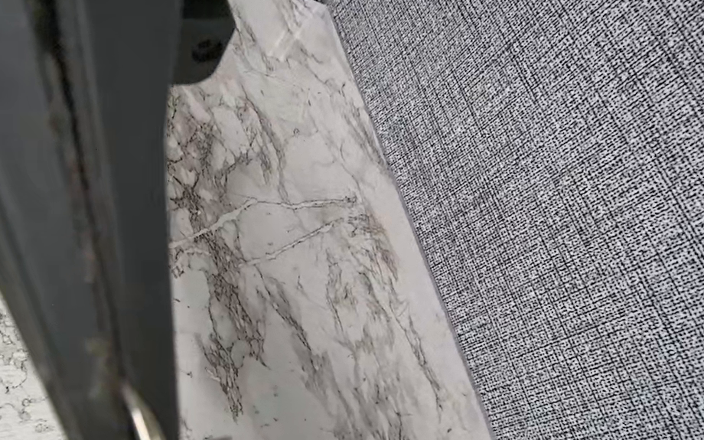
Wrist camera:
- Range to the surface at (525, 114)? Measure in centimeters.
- 65.0cm.
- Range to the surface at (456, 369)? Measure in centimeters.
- 60.3cm.
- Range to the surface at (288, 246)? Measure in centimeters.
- 52.2cm.
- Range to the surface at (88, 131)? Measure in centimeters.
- 5.2cm.
